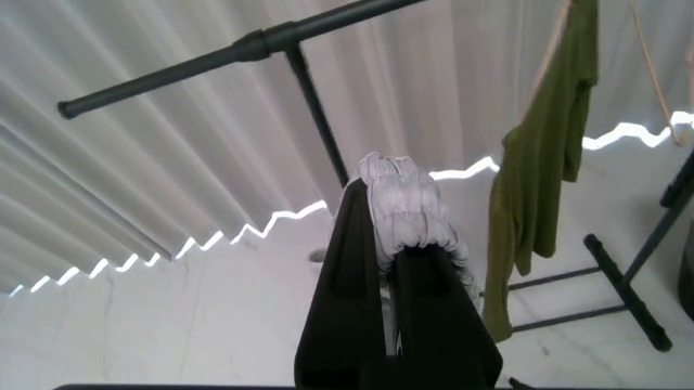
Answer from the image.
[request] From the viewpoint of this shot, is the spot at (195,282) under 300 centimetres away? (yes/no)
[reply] Yes
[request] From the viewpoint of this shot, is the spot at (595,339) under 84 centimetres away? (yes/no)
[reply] No
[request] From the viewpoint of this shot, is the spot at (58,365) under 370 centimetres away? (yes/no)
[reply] Yes
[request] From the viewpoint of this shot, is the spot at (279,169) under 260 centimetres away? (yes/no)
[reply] Yes
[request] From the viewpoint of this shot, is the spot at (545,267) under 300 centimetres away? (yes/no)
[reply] Yes
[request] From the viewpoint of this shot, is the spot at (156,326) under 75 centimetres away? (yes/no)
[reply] No
